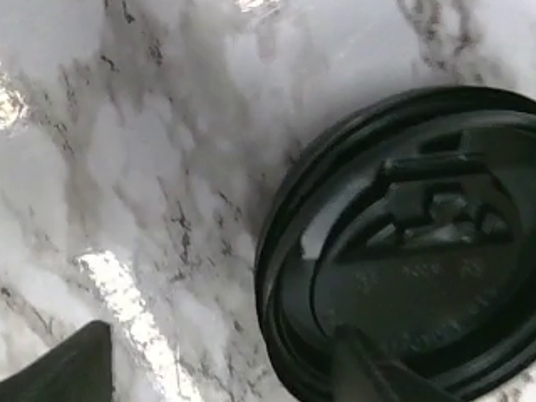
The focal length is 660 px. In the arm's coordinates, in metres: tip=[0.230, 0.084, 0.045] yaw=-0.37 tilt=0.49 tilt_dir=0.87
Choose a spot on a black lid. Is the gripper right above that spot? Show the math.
Black lid: at (449, 223)
Spot straight below the gripper: (206, 271)
Error right in the picture ≈ 0.058 m
Error up in the picture ≈ 0.019 m
Picture right, in the arm's axes = (cos(yaw), sin(yaw)) = (cos(-0.37), sin(-0.37)) = (0.932, -0.362)
Picture up, in the arm's axes = (-sin(yaw), cos(yaw)) = (0.362, 0.932)
Move = error right · picture right + error up · picture up = 0.058 · (0.932, -0.362) + 0.019 · (0.362, 0.932) = (0.061, -0.003) m
Goal = tip + move = (0.230, 0.084) + (0.061, -0.003) = (0.291, 0.081) m
Length of the move = √(0.061² + (-0.003)²) = 0.061 m
Lined up (within 0.02 m)? 0.061 ≥ 0.02, so no
